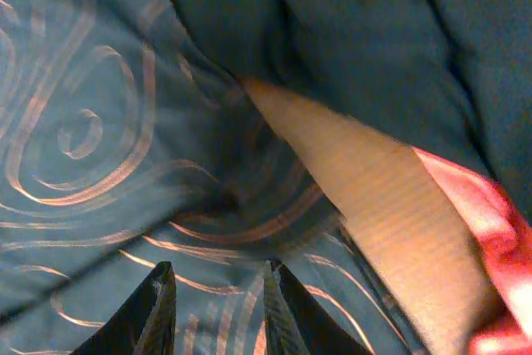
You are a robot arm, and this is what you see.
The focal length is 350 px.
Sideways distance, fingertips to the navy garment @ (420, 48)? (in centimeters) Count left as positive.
-7.7

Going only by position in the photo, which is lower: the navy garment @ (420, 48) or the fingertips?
the fingertips

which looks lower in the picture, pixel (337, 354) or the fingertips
pixel (337, 354)

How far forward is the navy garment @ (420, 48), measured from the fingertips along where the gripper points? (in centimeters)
6.6

